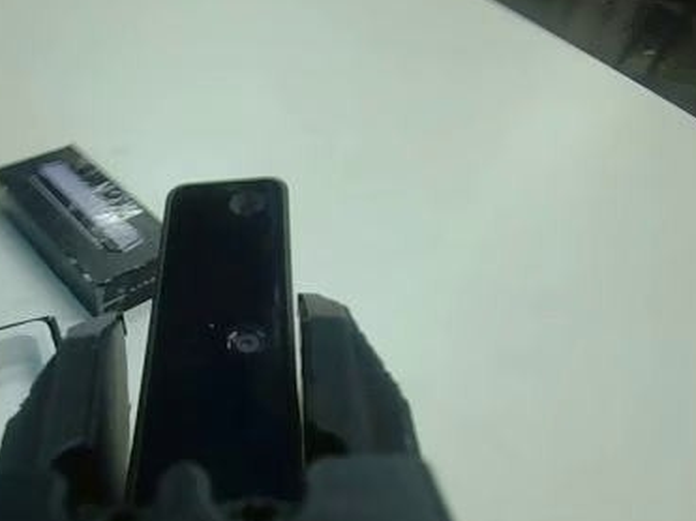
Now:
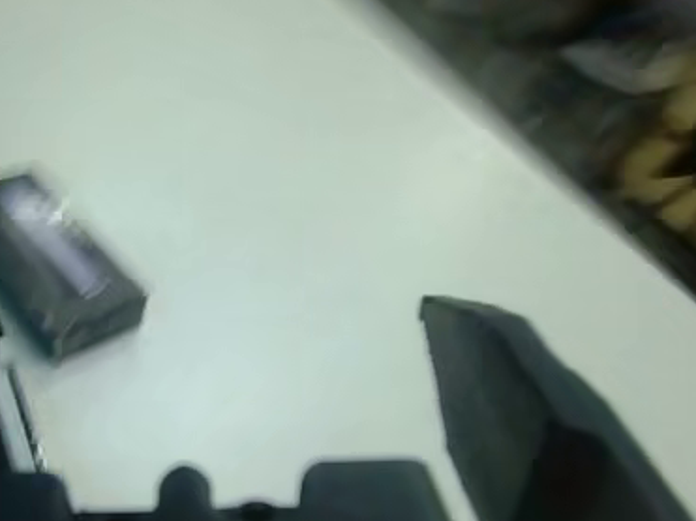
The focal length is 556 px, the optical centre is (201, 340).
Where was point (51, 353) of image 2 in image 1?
[93, 308]
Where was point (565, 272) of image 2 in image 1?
[680, 182]
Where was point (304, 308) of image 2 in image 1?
[362, 247]
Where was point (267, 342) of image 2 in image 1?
[320, 283]
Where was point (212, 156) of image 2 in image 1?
[259, 111]
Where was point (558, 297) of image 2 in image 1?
[672, 209]
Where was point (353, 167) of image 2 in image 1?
[416, 102]
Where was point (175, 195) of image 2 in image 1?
[220, 153]
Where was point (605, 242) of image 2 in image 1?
out of view
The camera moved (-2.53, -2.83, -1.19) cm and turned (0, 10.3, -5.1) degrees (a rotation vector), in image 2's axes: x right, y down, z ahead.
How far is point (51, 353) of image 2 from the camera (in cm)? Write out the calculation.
In image 1: (93, 308)
Lens distortion: small
With the camera's turn undone = (93, 308) rotated by (0, -10.3, 5.1) degrees = (-12, 292)
Shift in x = -12 - 51 = -63 px
Pixels from centre = -12 - 201 = -213 px
Depth = (focal length * move right - pixels from centre * move ahead) / shift = (556 * (-2.53) - (-213) * (-1.19)) / (-63) = (-1406.68 - 253.47) / (-63) = -1660.15 / (-63) = 26.4 cm
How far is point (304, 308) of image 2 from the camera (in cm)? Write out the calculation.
In image 1: (362, 247)
Lens distortion: small
With the camera's turn undone = (362, 247) rotated by (0, -10.3, 5.1) degrees = (265, 260)
Shift in y = 260 - 308 = -48 px
Pixels from centre = 260 - 340 = -80 px
Depth = (focal length * move down - pixels from centre * move ahead) / shift = (556 * (-2.83) - (-80) * (-1.19)) / (-48) = (-1573.48 - 95.2) / (-48) = -1668.68 / (-48) = 34.8 cm
